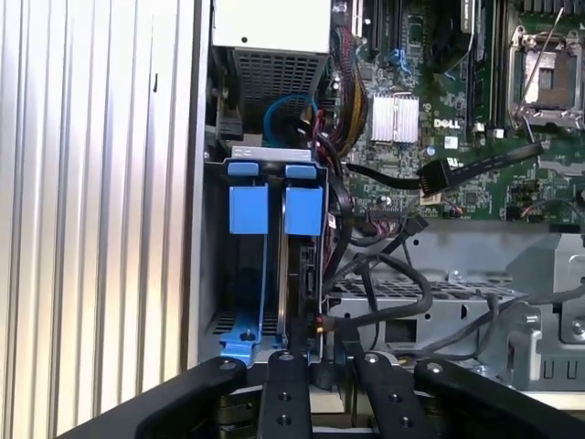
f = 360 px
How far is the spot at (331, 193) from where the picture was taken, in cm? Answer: 24.3
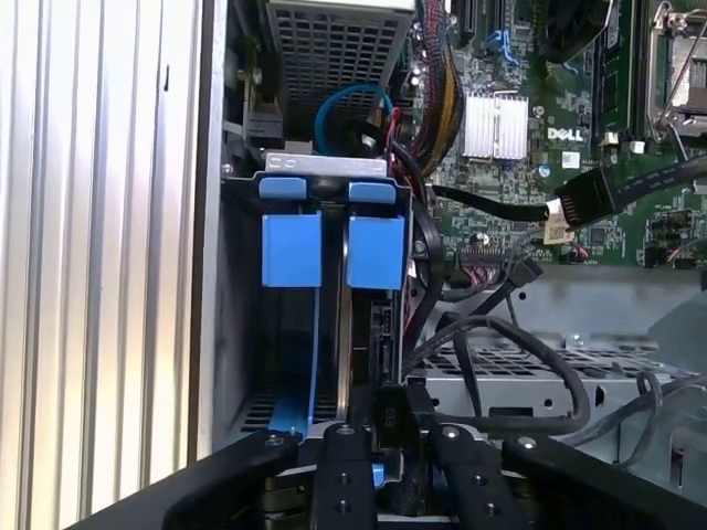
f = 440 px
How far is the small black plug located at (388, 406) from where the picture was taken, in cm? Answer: 15.4
